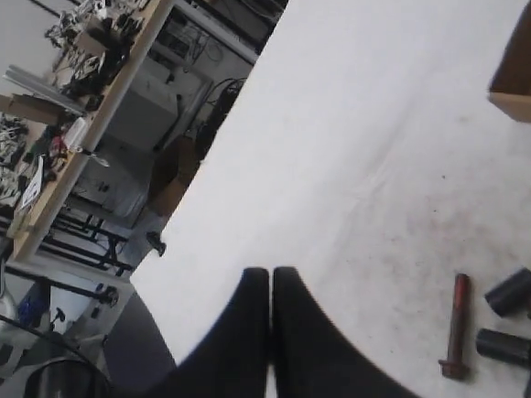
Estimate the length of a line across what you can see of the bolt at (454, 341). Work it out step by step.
True span ≈ 7.5 cm
Edge pixels: (453, 379), (456, 274)
Apparent span = √((456 − 453)² + (379 − 274)²) = 105 px
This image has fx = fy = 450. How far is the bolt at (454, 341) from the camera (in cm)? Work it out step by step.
Distance = focal length × true span ÷ apparent span = 450 × 7.5 ÷ 105 = 32.1 cm
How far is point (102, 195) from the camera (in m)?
3.785
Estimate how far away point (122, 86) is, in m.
1.748
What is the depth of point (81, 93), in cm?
212.0
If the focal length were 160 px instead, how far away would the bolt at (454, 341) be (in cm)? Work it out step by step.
Distance = focal length × true span ÷ apparent span = 160 × 7.5 ÷ 105 = 11.4 cm
